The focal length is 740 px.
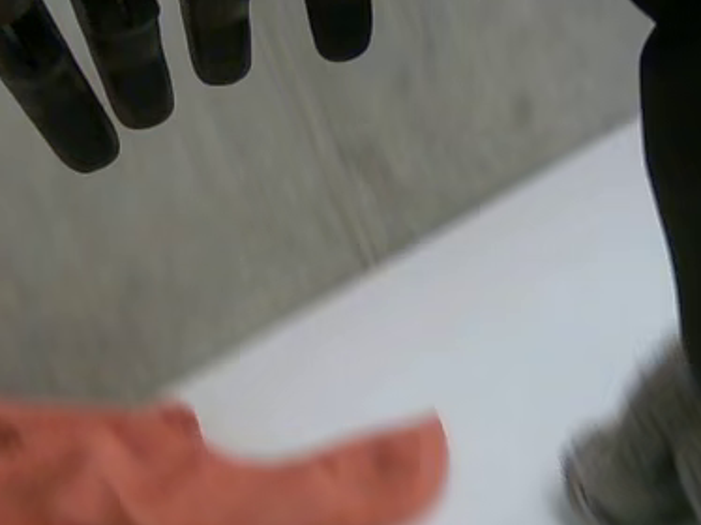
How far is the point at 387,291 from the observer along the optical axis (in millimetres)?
665

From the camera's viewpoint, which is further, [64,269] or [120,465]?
[64,269]

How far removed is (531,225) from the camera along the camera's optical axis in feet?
2.18

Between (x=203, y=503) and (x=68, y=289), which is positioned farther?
(x=68, y=289)

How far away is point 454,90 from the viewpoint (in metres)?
0.73

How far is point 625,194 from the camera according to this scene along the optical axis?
647 mm

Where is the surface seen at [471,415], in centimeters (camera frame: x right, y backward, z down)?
(7.4, -44.2, 9.3)

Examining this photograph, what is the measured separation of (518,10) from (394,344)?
0.38 metres

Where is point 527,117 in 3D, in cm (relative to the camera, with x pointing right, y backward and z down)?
(18.1, -76.7, -14.7)

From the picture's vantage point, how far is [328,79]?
2.202 ft

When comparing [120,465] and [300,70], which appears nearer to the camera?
[120,465]

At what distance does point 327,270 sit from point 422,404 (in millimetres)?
257

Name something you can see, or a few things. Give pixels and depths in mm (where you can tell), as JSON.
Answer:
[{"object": "grey towel", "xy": [679, 456]}, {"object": "orange cloth", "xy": [119, 492], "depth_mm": 393}]

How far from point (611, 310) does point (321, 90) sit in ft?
1.07

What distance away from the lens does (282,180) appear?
0.67 metres

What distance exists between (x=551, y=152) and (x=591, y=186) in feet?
0.34

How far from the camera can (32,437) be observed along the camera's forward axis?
456 mm

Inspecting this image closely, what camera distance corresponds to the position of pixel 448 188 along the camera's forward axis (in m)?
0.74
